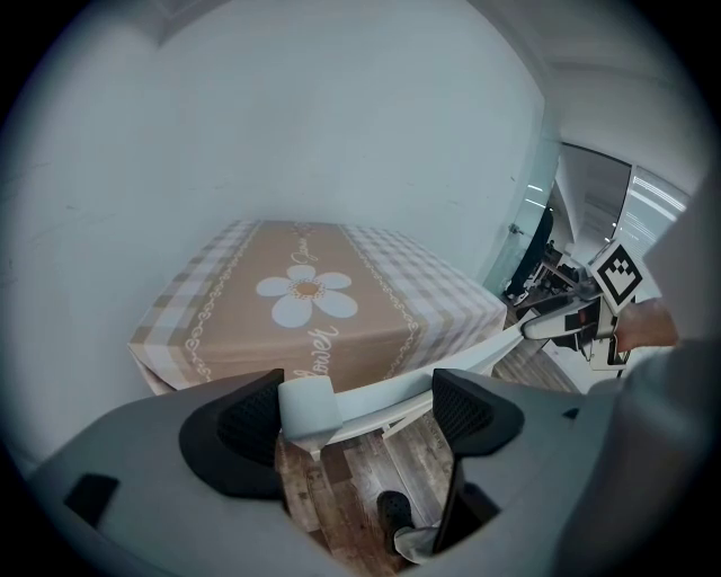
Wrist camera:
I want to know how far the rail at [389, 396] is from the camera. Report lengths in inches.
Looks like 3.6in.
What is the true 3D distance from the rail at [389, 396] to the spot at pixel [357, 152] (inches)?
approx 33.5in
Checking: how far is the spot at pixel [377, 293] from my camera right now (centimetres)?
Around 32.7cm.
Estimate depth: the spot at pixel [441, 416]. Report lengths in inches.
Maybe 3.3in.
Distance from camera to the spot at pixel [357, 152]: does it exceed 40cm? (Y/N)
Y
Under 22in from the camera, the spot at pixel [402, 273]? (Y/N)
Y
